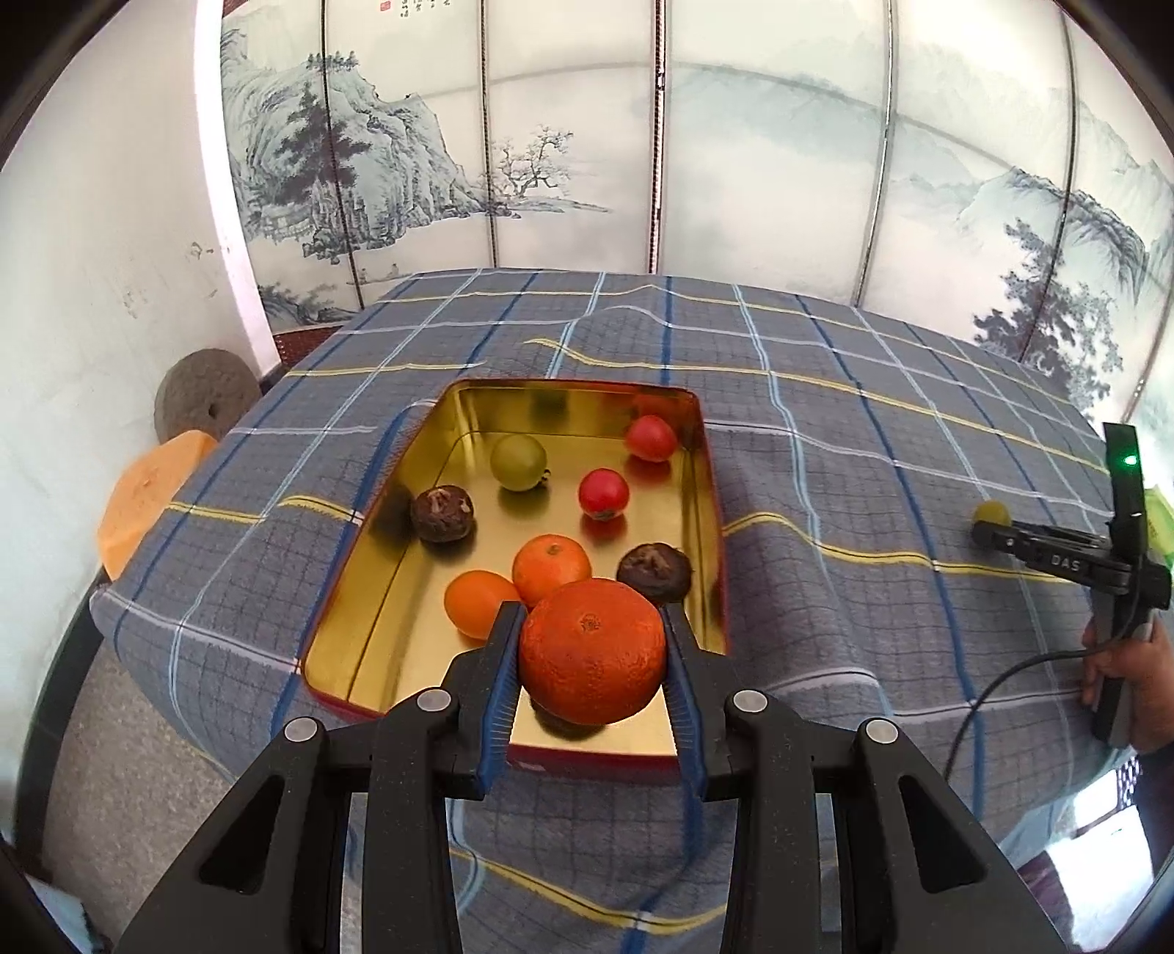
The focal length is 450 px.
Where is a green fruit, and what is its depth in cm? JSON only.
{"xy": [519, 459], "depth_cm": 27.7}
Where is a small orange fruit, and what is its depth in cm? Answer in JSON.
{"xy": [548, 561], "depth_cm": 21.7}
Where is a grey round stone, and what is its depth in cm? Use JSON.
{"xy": [210, 389], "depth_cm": 110.4}
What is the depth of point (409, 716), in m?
0.068
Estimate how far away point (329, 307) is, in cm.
128.0
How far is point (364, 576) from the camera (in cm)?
20.9
